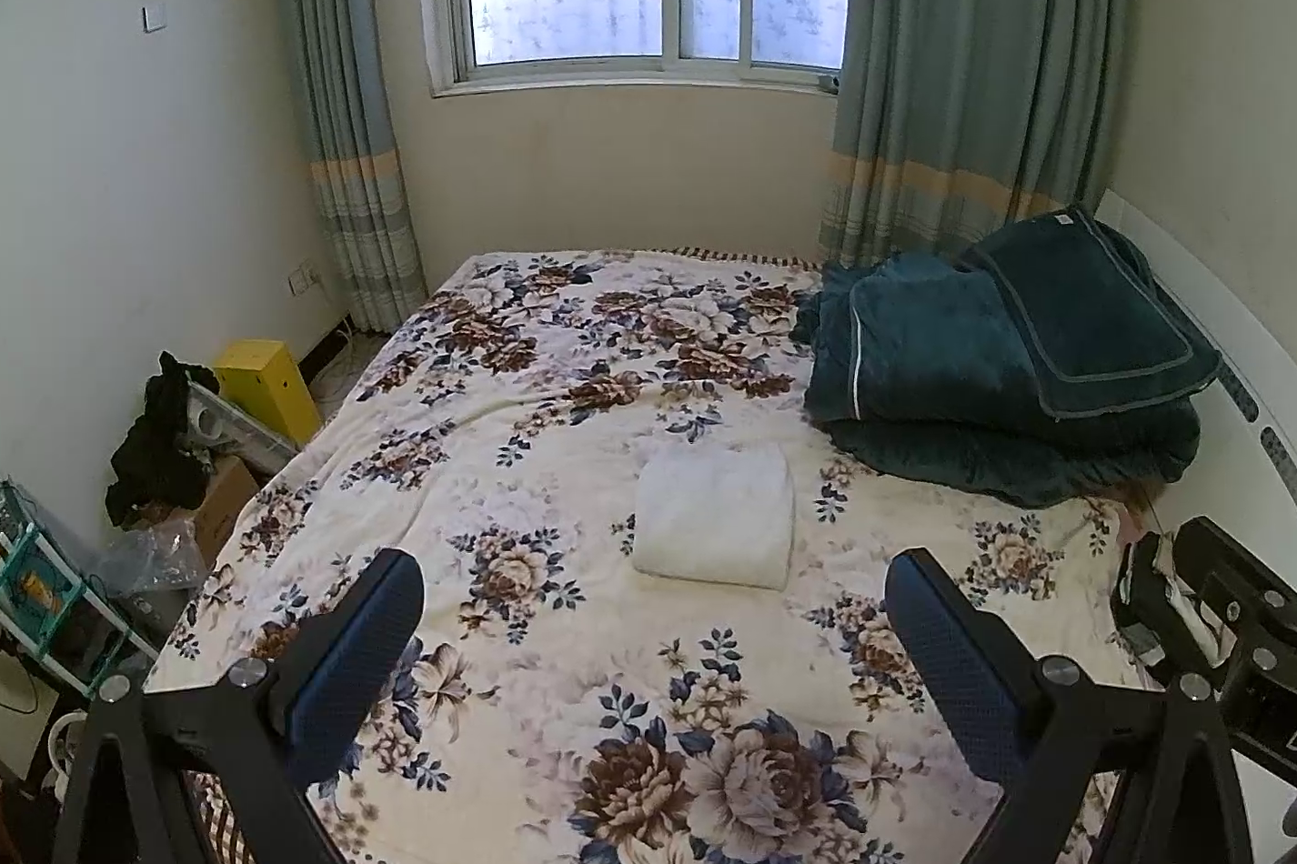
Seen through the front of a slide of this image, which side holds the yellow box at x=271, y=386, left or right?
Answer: left
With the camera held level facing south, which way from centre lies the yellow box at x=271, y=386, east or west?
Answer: east
